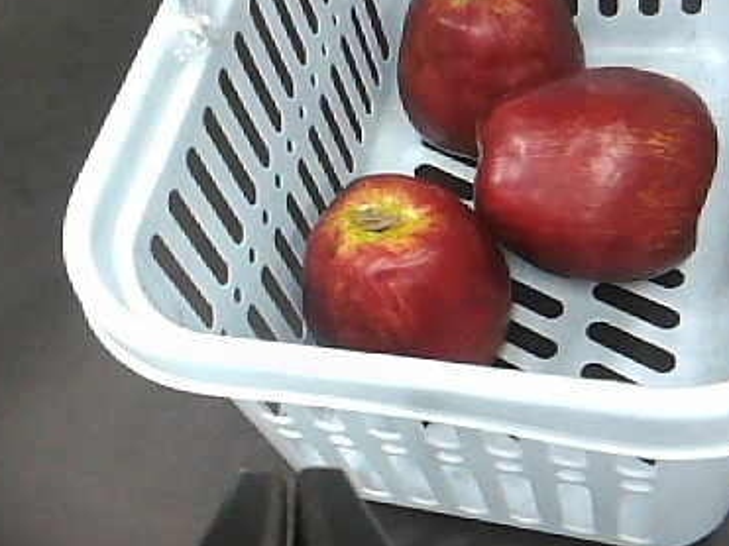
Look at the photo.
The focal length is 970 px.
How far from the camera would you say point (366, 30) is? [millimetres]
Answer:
408
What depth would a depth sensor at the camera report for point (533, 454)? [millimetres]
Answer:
254
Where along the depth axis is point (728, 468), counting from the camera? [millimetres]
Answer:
244
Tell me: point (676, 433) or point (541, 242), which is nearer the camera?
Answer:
point (676, 433)
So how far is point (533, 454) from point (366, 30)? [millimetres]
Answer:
218
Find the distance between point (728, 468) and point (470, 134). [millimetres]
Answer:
170
